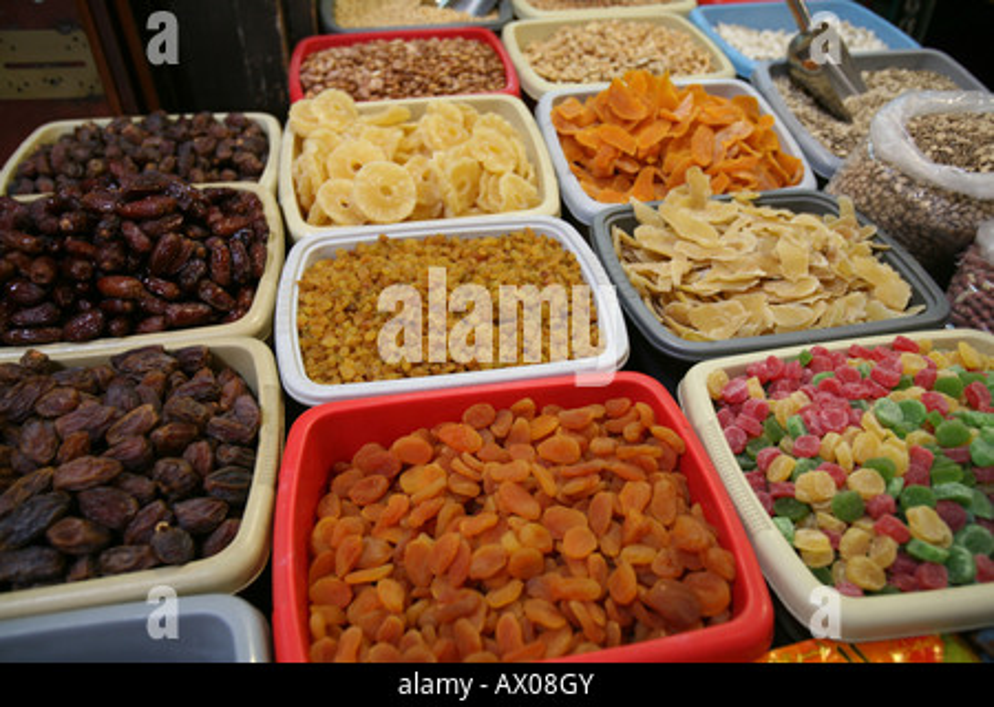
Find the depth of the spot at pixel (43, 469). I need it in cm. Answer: 58
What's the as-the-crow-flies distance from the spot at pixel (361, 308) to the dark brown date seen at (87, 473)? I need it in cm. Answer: 25
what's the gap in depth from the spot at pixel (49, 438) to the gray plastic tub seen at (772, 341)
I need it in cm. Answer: 11
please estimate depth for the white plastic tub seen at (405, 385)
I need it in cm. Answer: 66
